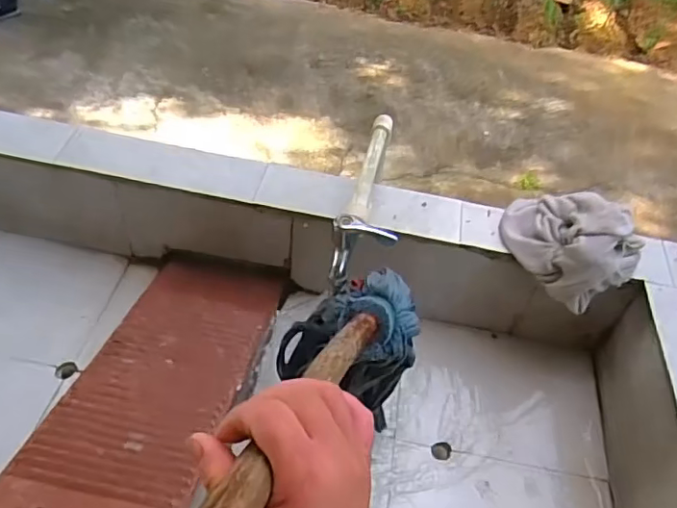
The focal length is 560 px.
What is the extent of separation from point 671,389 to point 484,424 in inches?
9.90

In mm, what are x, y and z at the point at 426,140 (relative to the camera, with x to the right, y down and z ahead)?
(383, -492, 2452)

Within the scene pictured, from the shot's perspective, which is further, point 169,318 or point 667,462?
point 169,318

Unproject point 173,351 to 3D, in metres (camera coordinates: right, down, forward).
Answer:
(-0.214, 0.127, 0.733)

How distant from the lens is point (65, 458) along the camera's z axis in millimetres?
581

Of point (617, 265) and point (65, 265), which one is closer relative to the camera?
point (617, 265)

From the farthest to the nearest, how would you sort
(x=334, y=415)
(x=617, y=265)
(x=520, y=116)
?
(x=520, y=116) → (x=617, y=265) → (x=334, y=415)

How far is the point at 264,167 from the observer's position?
0.849m

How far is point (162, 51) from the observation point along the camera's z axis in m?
2.649

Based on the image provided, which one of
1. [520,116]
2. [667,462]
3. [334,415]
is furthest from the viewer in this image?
[520,116]

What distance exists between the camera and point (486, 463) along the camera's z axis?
766 mm

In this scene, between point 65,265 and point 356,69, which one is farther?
point 356,69

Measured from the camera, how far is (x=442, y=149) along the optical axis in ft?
7.967

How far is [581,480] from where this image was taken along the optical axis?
75.3cm

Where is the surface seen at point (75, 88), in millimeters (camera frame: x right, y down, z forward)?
(-1071, -675, 2294)

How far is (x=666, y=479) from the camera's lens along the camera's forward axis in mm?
629

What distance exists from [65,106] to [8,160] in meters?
1.612

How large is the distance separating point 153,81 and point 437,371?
2.053 meters

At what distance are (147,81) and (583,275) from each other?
2.170m

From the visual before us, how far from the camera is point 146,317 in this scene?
78.4 cm

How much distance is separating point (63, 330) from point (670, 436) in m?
0.815

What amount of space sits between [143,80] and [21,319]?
1815mm

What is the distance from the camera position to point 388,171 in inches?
90.36
